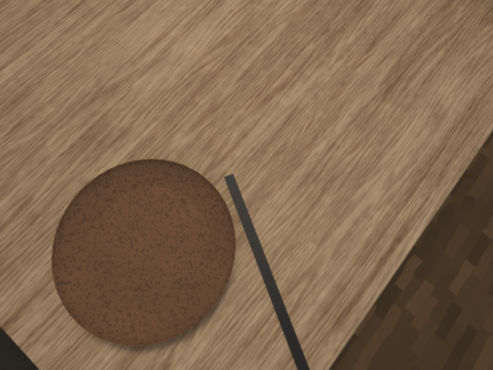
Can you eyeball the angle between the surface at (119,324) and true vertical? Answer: Approx. 61 degrees
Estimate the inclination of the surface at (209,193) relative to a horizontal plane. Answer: Approx. 35 degrees
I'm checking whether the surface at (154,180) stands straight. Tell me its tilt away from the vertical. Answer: Approx. 65 degrees
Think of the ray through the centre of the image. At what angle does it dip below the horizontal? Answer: Approx. 75 degrees
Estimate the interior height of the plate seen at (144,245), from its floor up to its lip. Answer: Approx. 2.3 centimetres
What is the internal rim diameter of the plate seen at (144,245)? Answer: Approx. 25.2 centimetres
